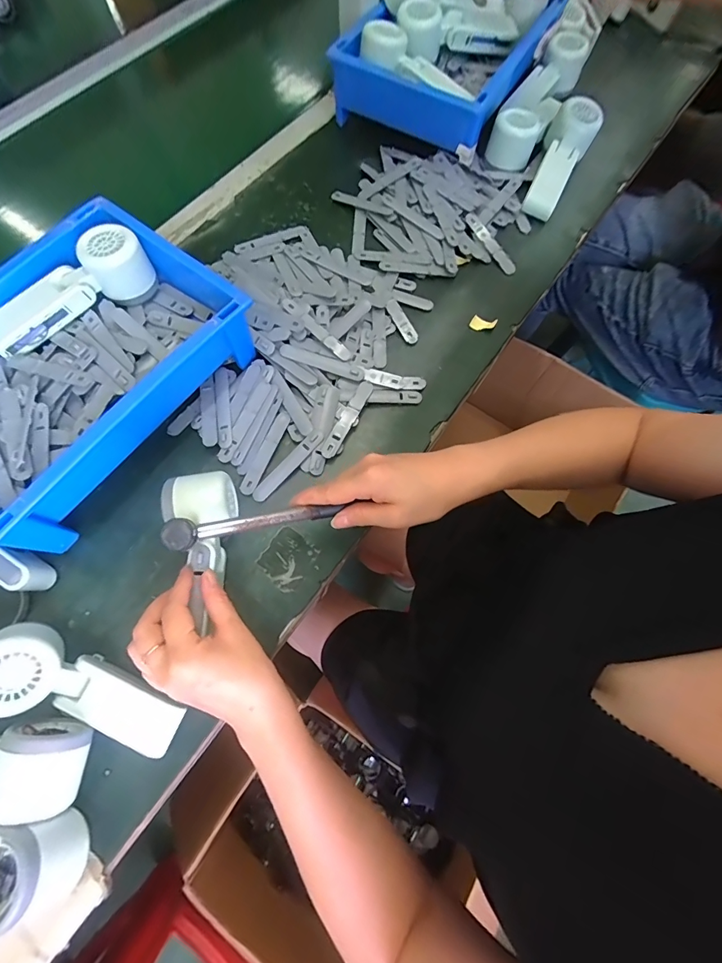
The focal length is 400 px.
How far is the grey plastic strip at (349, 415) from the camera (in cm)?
42.7
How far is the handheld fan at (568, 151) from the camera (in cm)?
53.8
